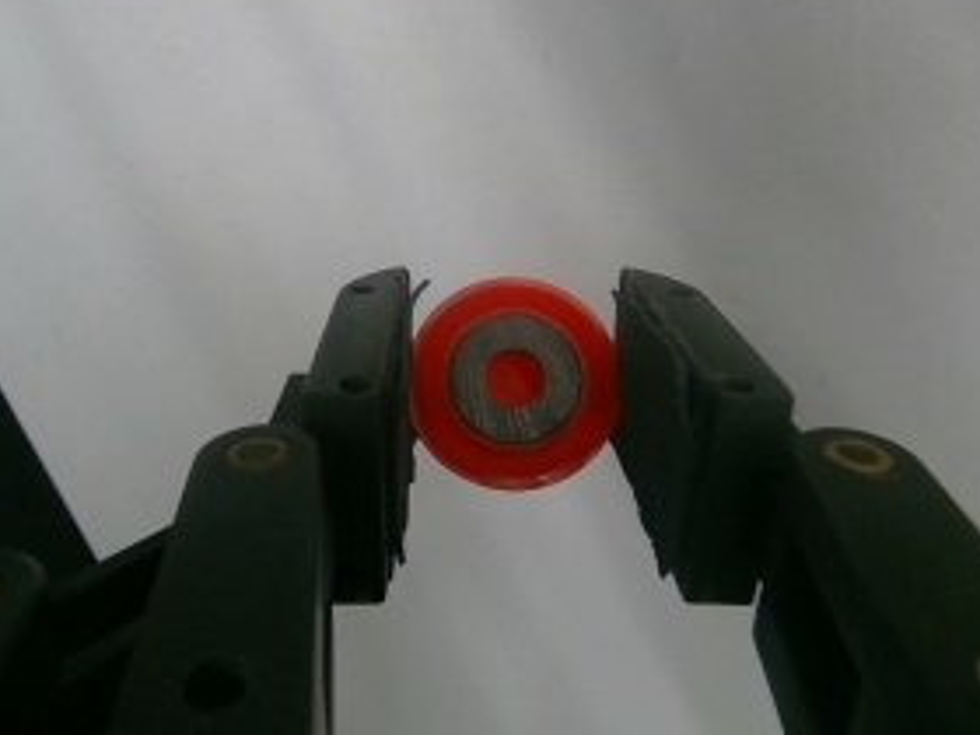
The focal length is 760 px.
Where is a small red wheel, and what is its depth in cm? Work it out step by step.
Position in the image: (512, 407)
Edges: (514, 281), (514, 488)
Size in the image = 488 − 281 = 207 px
Real size ≈ 2.5 cm
Distance from the camera = focal length × real size ÷ size in the image = 760 × 2.5 ÷ 207 = 9.2 cm
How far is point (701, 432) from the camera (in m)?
0.074
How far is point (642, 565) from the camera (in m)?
0.174
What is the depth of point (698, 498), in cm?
7.5
